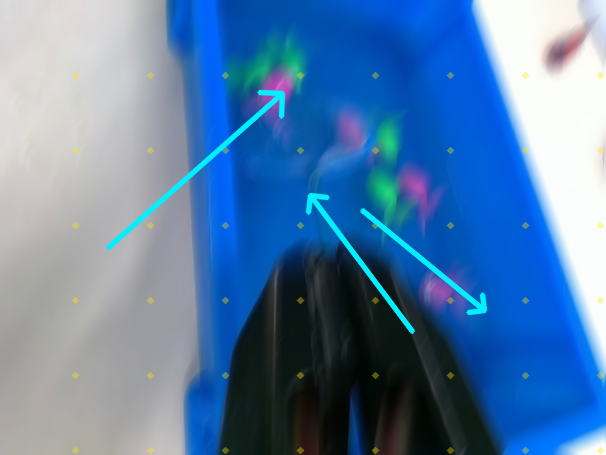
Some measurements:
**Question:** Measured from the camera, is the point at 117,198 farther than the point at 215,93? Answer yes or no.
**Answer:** Yes.

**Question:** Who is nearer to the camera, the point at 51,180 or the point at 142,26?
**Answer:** The point at 51,180.

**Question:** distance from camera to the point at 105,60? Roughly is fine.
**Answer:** ~195 mm.

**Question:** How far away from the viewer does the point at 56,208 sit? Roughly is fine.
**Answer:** ~165 mm.

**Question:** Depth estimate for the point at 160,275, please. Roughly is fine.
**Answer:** ~173 mm.

